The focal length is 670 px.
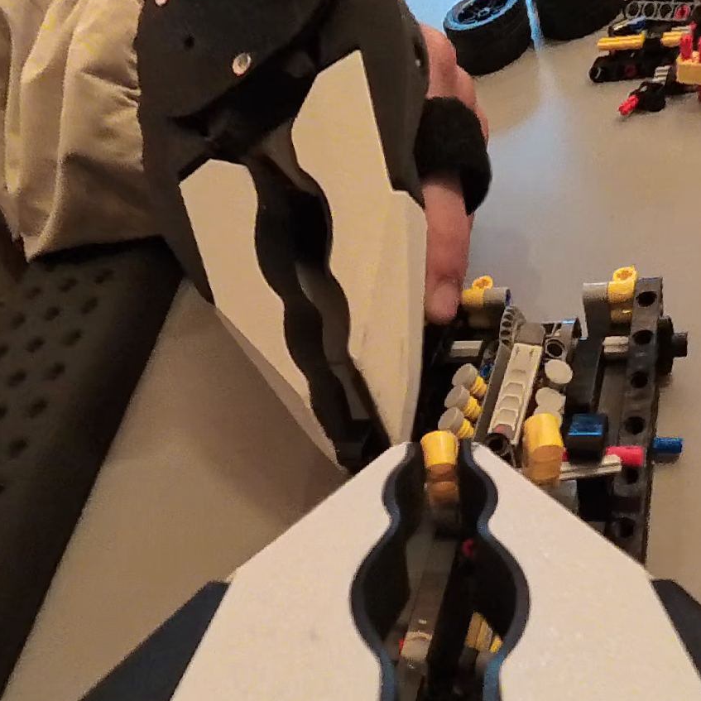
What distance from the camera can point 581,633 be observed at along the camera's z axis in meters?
0.08

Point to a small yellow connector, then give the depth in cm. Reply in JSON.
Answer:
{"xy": [439, 452], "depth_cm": 14.3}

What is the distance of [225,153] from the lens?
22.7 centimetres

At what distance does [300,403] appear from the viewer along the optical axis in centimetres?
18.4

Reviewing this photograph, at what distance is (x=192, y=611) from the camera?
88 millimetres
